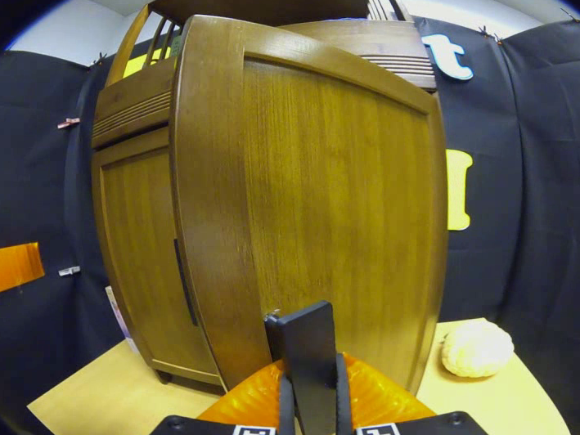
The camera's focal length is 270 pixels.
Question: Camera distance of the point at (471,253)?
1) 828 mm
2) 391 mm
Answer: 1

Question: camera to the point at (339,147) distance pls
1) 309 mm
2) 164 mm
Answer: 2

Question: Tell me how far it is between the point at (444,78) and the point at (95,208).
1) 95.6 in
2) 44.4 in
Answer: 2

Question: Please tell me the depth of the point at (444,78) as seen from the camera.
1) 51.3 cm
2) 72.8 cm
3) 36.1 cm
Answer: 2

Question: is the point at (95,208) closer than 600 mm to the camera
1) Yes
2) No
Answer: 1

